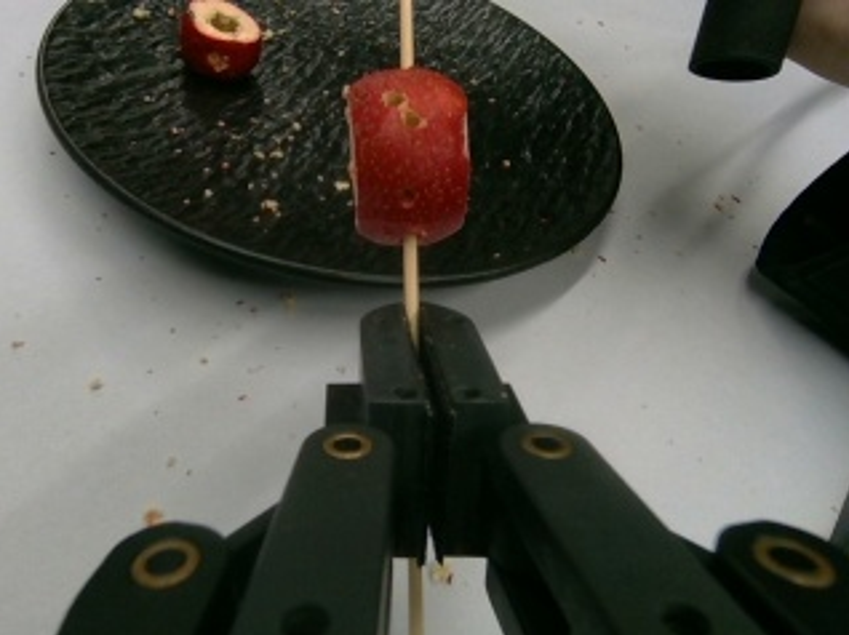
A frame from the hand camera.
Prompt: What's the actual width across the red fruit slice at (409,164)? Answer in m. Number only.
Response: 0.019

Prompt: Could you figure out which of the black textured plate and the red fruit slice at (409,164) is farther away?
Response: black textured plate

